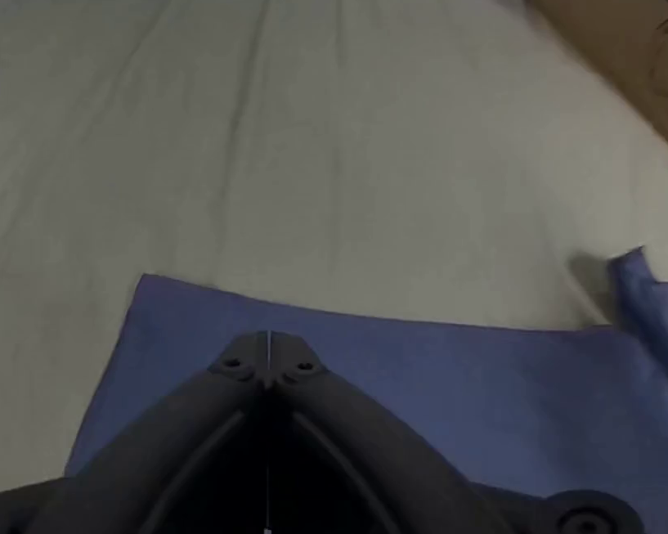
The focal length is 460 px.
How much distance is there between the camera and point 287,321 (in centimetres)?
34.2

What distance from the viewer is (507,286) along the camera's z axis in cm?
40.3

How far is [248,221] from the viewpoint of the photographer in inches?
15.28

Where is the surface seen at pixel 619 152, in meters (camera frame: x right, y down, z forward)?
(0.412, -0.135, 0.579)

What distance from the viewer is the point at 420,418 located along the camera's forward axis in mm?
317

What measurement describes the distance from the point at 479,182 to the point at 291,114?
217 mm

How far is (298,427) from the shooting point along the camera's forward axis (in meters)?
0.089

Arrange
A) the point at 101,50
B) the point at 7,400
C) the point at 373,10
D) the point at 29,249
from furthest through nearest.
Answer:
the point at 373,10
the point at 101,50
the point at 29,249
the point at 7,400

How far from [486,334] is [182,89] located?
401mm

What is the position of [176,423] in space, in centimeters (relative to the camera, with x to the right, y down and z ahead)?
(-2.7, 2.9, 7.8)

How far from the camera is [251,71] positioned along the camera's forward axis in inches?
20.38

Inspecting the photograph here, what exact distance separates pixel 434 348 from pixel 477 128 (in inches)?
12.13

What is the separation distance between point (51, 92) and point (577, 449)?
0.613 m

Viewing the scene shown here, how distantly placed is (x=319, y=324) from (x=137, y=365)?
13.2 centimetres

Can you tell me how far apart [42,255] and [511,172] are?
0.476 metres

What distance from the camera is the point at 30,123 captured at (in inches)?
15.61

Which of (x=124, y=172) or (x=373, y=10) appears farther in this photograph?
(x=373, y=10)

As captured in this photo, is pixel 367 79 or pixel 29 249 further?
pixel 367 79

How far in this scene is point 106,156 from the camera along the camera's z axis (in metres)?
0.395

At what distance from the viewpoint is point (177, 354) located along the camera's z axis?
0.309 metres

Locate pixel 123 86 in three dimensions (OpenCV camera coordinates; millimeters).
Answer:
(-238, -197, 458)

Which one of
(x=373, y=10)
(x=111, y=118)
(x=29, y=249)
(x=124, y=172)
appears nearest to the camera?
(x=29, y=249)

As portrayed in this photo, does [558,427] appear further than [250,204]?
No
